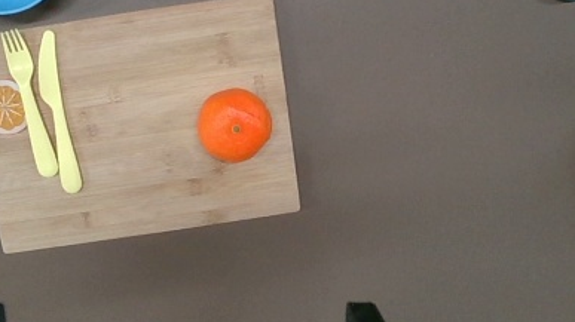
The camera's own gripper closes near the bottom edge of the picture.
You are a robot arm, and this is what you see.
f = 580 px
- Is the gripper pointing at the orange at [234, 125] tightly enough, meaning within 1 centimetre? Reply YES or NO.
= NO
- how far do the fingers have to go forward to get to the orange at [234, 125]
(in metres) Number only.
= 0.392
